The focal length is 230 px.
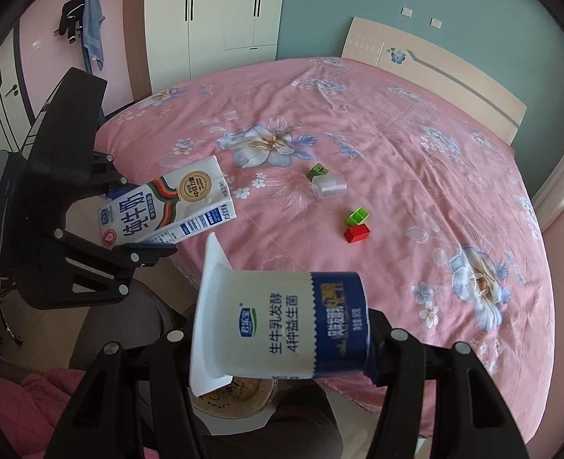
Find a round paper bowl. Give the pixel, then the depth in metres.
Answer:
[233, 398], 0.568 metres

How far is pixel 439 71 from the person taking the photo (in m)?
1.259

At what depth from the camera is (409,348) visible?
0.065m

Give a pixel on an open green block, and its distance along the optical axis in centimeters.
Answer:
(358, 216), 39.9 centimeters

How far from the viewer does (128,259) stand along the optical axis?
0.136 meters

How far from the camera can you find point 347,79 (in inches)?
44.30

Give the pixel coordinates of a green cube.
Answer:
(317, 172)

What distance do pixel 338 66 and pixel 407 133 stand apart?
3.520 feet

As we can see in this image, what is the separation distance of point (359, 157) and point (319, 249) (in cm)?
31.6

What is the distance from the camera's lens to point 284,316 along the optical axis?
3.04 inches

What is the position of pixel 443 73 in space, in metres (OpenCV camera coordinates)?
(1.354, -1.338, 1.245)

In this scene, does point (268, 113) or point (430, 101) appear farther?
point (430, 101)

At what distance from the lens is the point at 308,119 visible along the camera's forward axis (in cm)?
64.4

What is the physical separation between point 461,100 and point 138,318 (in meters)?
2.399

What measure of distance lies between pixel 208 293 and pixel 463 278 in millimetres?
479

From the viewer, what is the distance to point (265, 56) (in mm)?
2112

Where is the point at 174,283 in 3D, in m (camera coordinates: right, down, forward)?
(-0.443, 0.217, 0.854)

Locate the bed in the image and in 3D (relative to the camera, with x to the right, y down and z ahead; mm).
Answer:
[401,139], at (410, -315, 674)

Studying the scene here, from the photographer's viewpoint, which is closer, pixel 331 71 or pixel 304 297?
pixel 304 297

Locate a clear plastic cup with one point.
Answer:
(328,186)

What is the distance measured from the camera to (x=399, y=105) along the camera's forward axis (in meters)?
0.962

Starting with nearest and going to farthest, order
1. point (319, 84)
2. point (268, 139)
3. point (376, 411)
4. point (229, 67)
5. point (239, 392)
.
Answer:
point (376, 411) → point (268, 139) → point (239, 392) → point (319, 84) → point (229, 67)
